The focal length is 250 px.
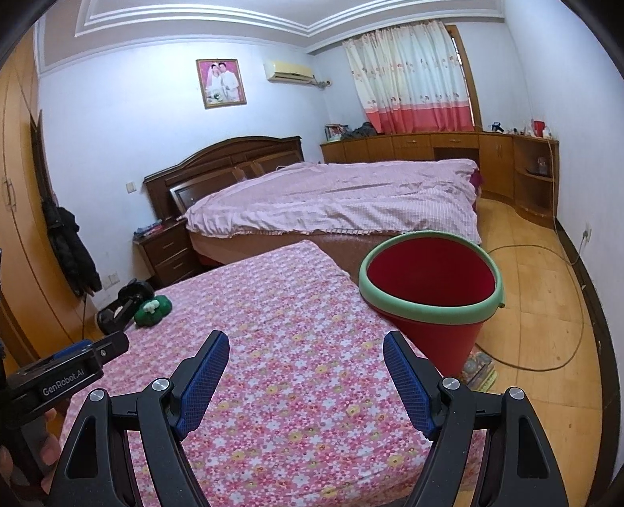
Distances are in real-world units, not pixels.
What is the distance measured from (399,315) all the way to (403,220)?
59.7 centimetres

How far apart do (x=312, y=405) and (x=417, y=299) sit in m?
0.361

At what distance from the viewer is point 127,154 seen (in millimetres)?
1582

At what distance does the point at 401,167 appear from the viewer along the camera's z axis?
6.011 feet

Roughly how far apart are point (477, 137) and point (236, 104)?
9.096 feet

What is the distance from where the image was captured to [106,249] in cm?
155.6

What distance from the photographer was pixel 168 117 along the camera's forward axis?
181.0 cm

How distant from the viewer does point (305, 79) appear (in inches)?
117.26

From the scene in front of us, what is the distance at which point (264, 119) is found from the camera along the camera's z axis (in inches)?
106.08

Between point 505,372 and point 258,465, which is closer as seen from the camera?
point 258,465

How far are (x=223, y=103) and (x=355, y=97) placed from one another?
6.489 feet

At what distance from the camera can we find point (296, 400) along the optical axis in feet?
0.735

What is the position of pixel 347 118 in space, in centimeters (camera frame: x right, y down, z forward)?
(55.0, -211.5, 342.5)

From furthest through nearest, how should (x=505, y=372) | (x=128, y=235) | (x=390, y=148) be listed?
(x=390, y=148), (x=128, y=235), (x=505, y=372)

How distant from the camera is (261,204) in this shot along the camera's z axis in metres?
1.542

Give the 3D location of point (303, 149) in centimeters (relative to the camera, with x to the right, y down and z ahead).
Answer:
(-11.5, -147.9, 328.3)

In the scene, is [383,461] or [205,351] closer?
[205,351]

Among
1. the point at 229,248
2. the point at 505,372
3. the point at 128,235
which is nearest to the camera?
the point at 505,372

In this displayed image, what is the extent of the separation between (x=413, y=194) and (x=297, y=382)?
93.8 centimetres

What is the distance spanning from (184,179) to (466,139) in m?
3.065

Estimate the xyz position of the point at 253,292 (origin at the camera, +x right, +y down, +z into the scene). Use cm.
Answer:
(-10.8, 7.2, 44.7)

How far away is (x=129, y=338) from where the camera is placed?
37.7 cm

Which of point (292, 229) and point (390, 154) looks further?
point (390, 154)
